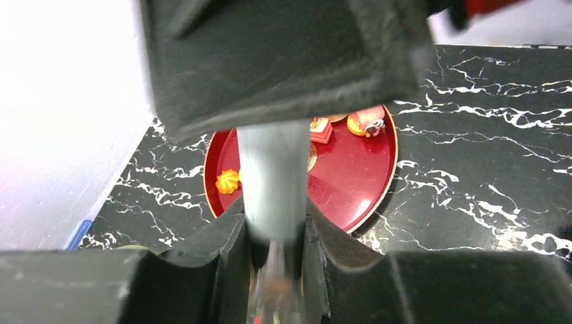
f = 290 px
how far away is the surface at 107,42 from the surface at 518,86
Options: 66.9 cm | 36.6 cm
66.9 cm
which one closer to camera, the surface at 112,229 or the surface at 461,100?
Options: the surface at 461,100 | the surface at 112,229
the surface at 461,100
Distance of the surface at 107,42 from the lens?
Options: 53.4 cm | 30.1 cm
53.4 cm
please estimate depth for the surface at 495,93
Options: 11.5 cm | 39.6 cm | 73.5 cm | 21.4 cm
39.6 cm
